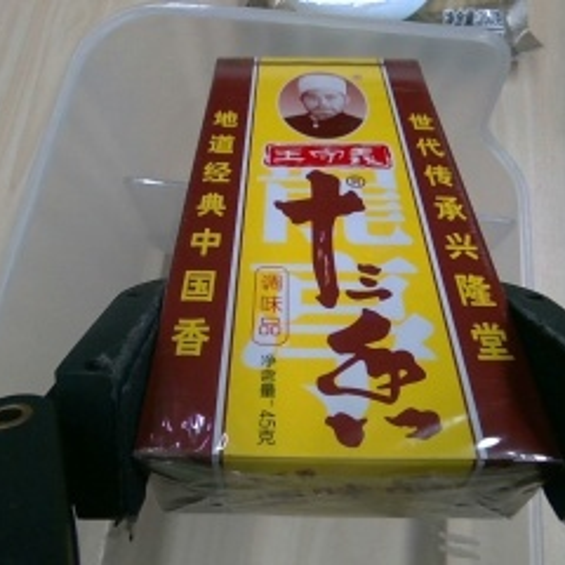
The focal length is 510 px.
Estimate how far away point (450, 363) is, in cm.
7.8
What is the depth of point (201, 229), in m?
0.094
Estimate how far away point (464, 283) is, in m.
0.088
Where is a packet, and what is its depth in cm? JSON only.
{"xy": [342, 401], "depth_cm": 7.4}
